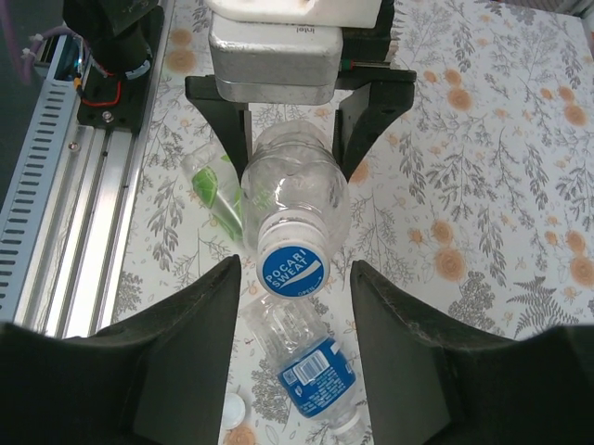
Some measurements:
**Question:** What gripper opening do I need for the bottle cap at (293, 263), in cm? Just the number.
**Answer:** 2.7

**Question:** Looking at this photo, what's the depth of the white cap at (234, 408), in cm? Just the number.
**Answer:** 35.3

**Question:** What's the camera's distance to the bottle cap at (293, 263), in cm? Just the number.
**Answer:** 14.4

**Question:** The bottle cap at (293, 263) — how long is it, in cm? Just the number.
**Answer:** 3.8

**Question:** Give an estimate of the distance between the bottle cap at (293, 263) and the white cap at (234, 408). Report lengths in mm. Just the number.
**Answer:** 273

